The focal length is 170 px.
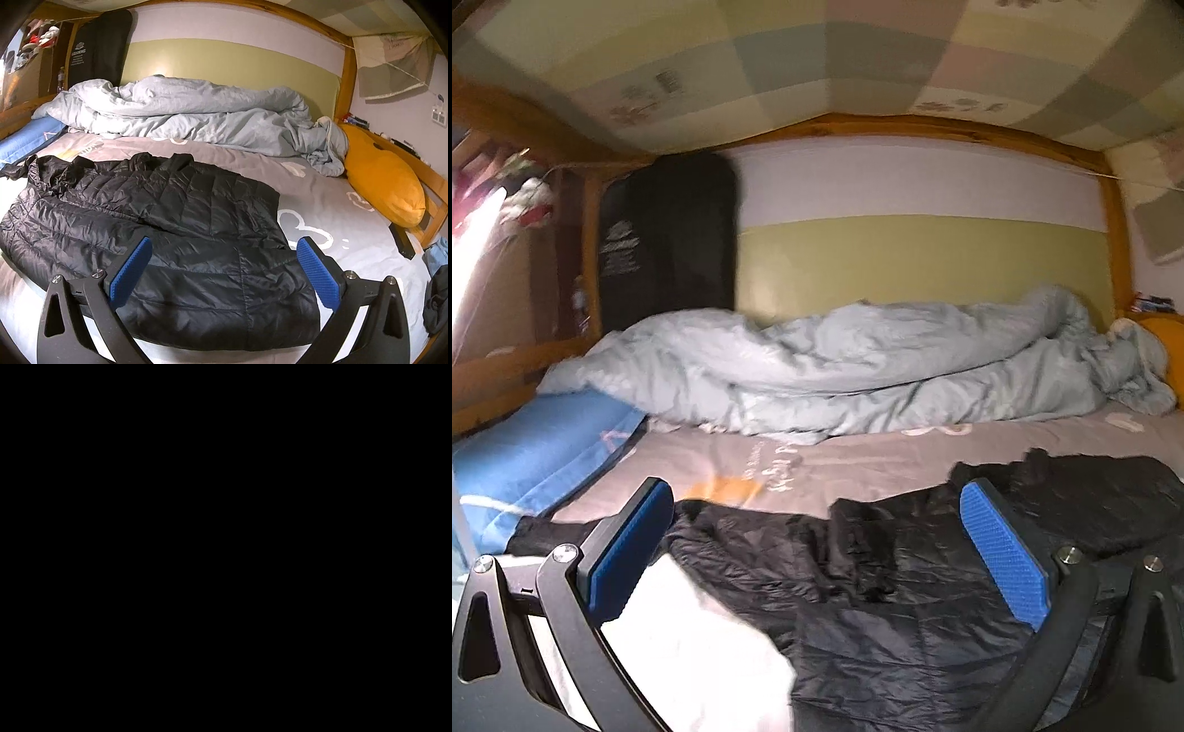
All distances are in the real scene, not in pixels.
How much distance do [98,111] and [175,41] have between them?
0.61m

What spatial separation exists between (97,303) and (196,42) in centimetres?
114.9

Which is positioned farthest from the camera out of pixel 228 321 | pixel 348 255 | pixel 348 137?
pixel 348 137

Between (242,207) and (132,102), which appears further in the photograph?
(132,102)

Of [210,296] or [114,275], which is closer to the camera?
[114,275]

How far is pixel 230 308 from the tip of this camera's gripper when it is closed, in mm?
80

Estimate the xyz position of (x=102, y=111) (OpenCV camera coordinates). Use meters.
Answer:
(-0.546, -0.341, 0.590)

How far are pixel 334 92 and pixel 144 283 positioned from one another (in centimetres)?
136.7

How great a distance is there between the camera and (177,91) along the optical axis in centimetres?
62.3

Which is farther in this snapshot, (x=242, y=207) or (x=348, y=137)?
(x=348, y=137)

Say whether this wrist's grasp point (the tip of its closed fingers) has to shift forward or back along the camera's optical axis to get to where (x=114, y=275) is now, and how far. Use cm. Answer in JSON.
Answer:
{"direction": "back", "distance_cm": 6.6}

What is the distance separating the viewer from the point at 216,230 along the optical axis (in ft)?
0.88

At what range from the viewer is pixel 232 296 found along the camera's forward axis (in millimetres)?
147

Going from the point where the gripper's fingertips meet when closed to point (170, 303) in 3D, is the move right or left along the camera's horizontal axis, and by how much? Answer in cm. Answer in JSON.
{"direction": "left", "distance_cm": 5.0}

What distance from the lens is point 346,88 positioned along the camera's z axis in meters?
0.82

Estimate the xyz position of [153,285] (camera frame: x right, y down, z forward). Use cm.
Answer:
(-6.9, 9.7, 14.0)

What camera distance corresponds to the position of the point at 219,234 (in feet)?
0.87

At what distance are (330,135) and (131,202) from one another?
78.7cm

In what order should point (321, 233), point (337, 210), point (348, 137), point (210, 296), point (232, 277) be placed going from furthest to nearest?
1. point (348, 137)
2. point (337, 210)
3. point (321, 233)
4. point (232, 277)
5. point (210, 296)

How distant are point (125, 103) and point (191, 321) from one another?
0.75 m

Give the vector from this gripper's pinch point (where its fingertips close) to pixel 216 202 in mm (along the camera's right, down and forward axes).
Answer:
(-14, -9, 186)

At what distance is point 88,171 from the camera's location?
349 mm

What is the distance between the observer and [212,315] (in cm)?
12.6

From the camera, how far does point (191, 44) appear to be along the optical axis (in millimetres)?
750

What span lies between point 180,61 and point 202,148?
0.66 meters

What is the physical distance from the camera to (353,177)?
22.14 inches

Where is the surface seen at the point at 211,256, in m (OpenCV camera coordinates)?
(-0.014, 0.079, 0.186)
